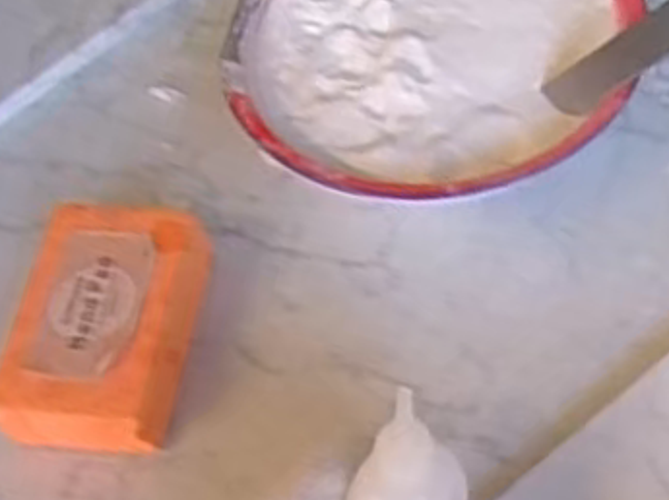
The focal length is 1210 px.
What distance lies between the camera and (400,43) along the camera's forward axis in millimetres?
508

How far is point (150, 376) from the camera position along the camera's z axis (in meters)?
0.436

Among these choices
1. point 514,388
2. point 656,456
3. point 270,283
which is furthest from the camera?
point 270,283

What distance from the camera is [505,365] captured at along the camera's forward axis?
1.487ft

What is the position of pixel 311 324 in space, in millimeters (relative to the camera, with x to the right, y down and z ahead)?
(-9, 29, 477)

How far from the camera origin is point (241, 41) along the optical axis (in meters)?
0.520

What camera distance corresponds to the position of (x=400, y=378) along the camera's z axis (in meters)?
0.456

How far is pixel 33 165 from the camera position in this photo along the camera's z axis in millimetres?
556

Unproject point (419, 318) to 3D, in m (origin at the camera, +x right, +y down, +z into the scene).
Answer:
(0.033, 0.027, 0.471)

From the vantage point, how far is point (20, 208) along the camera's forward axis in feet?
1.780

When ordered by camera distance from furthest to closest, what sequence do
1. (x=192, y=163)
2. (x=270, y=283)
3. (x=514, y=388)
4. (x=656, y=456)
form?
(x=192, y=163) → (x=270, y=283) → (x=514, y=388) → (x=656, y=456)

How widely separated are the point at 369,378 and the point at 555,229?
0.100 metres

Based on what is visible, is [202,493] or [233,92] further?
[233,92]

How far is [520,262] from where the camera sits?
1.577ft

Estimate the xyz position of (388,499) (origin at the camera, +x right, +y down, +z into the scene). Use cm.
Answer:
(1.5, 6.8, 32.8)

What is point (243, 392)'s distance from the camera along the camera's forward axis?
46.1 centimetres

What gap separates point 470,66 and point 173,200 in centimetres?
13.8

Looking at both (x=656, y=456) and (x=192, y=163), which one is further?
(x=192, y=163)

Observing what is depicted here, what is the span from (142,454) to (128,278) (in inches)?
2.63

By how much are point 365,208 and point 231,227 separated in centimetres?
5.7

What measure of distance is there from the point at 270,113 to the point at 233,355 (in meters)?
0.102

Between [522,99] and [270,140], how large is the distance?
0.103 meters

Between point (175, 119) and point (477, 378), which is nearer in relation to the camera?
point (477, 378)
